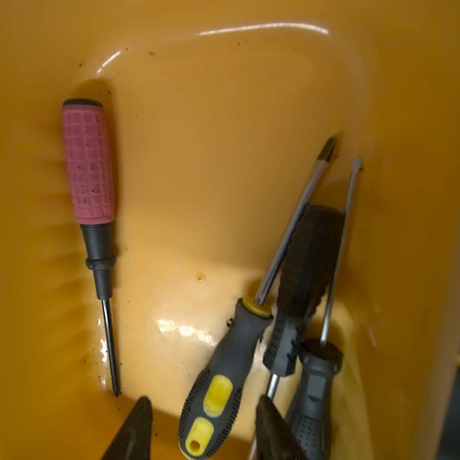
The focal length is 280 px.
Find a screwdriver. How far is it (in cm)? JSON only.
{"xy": [88, 158], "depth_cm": 13.0}
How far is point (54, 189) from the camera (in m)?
0.14
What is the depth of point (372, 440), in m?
0.10
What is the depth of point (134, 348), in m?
0.17
